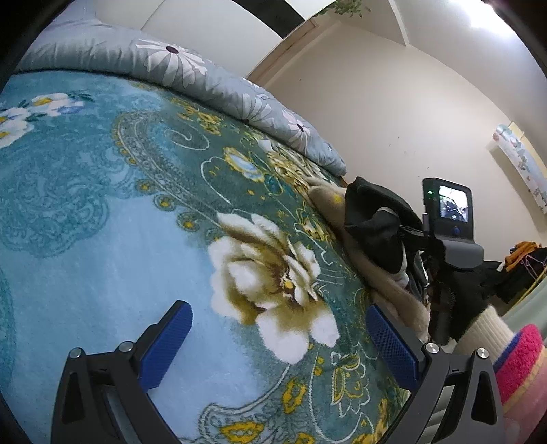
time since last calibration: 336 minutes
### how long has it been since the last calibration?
336 minutes

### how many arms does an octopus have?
eight

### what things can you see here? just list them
floral bedding, gripper fingers, dark and beige cloth, a handheld device with a screen, a person's sleeve, pale walls

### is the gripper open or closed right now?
it's open

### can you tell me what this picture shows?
it's a wide-angle view over a bed with a teal floral cover, with a gripper's dark fingers at the bottom and a hand holding a black device with a small screen on the right.

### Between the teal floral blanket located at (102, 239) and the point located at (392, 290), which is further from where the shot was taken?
the point located at (392, 290)

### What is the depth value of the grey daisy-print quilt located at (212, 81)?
34.7 centimetres

